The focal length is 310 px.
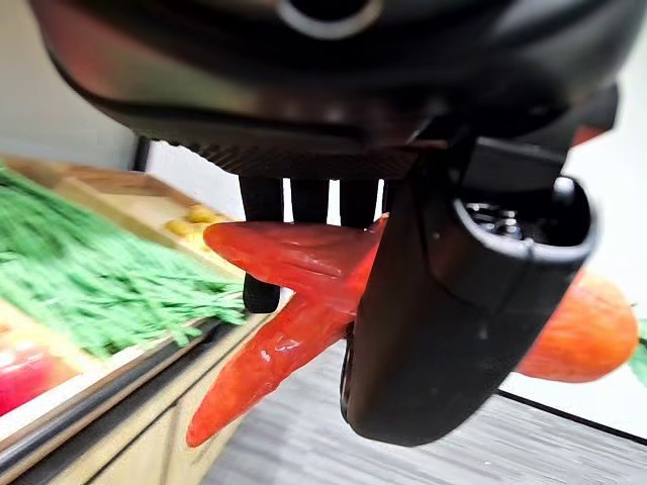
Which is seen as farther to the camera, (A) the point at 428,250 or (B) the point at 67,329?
(B) the point at 67,329

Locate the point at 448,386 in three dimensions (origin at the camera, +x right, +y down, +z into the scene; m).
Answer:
(0.024, 0.028, 0.067)

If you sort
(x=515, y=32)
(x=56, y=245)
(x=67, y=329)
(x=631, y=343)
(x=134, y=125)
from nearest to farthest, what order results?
1. (x=515, y=32)
2. (x=134, y=125)
3. (x=631, y=343)
4. (x=67, y=329)
5. (x=56, y=245)

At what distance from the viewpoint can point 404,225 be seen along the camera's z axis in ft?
0.197

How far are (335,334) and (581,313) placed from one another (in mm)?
78

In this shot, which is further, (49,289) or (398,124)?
(49,289)

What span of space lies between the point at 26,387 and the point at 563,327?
0.340 meters

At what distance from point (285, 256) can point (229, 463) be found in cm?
97.9

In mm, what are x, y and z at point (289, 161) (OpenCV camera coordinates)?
(-13, -24, 80)

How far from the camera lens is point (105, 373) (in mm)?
280

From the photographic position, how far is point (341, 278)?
0.316 ft

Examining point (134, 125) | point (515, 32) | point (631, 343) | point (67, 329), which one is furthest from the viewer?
point (67, 329)

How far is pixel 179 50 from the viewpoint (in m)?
0.043

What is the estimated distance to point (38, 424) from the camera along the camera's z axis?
0.753 ft

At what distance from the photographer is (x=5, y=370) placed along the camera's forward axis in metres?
0.217

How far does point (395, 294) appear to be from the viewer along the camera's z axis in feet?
0.209

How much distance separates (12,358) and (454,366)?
12.45 inches

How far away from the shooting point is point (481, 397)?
0.223ft

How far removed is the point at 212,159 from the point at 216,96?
0.110ft

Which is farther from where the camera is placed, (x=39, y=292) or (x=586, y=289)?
(x=39, y=292)

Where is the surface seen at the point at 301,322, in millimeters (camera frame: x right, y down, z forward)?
(-13, 24, 108)

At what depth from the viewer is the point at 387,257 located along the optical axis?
6.5 cm
